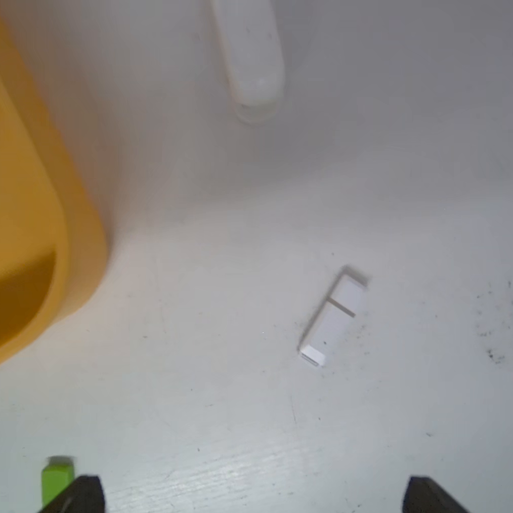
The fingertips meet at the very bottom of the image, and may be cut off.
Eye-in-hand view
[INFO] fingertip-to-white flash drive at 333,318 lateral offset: right by 5.5 cm
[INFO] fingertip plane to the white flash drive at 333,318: 12.3 cm
